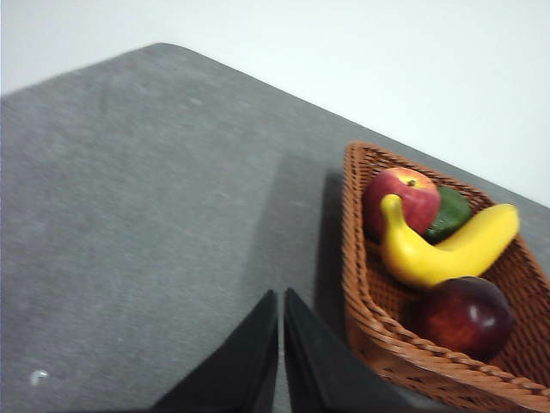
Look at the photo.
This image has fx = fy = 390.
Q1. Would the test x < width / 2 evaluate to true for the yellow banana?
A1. no

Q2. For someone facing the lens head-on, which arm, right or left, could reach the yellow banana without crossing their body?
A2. left

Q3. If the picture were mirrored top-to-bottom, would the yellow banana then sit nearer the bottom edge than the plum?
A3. yes

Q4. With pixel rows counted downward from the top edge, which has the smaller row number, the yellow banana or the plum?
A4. the yellow banana

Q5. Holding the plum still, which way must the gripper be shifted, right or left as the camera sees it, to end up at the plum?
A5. right

